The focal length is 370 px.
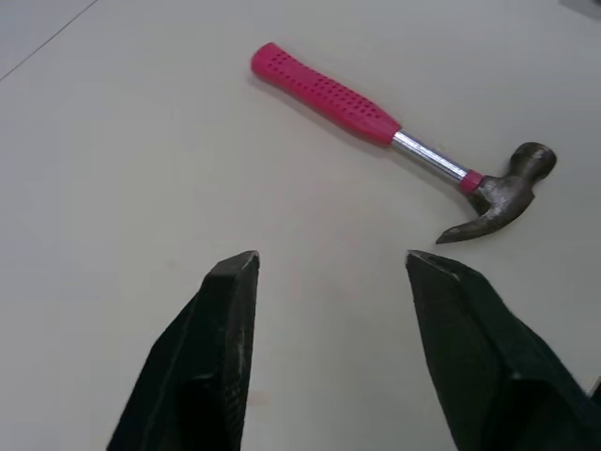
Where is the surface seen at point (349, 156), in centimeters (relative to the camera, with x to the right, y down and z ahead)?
(2.8, -4.3, 22.4)

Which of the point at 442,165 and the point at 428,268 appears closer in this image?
the point at 428,268

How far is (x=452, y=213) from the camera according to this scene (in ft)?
0.685

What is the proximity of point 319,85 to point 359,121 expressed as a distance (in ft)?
0.109

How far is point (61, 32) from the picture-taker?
10.93 inches

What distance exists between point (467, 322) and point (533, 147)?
0.560ft

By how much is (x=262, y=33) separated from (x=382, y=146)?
0.120 m

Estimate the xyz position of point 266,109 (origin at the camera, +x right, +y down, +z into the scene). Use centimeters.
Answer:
(-2.4, -7.6, 23.9)

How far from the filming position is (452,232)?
0.194 m

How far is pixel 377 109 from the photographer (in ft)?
0.704

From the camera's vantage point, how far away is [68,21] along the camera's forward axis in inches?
11.05

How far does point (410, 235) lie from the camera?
206 millimetres

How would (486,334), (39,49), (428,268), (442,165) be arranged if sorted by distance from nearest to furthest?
(486,334) < (428,268) < (442,165) < (39,49)

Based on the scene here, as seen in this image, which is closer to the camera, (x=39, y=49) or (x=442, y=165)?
(x=442, y=165)

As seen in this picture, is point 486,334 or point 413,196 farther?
point 413,196

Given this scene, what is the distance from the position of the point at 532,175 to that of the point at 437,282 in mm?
150

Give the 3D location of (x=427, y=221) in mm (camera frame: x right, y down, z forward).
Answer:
(70, -4, 208)

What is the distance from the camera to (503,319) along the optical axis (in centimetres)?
6.5

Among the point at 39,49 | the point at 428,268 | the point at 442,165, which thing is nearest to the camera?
the point at 428,268

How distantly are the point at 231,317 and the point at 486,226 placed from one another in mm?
164

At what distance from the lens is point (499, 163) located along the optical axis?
0.216 meters

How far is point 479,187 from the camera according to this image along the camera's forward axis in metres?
0.196
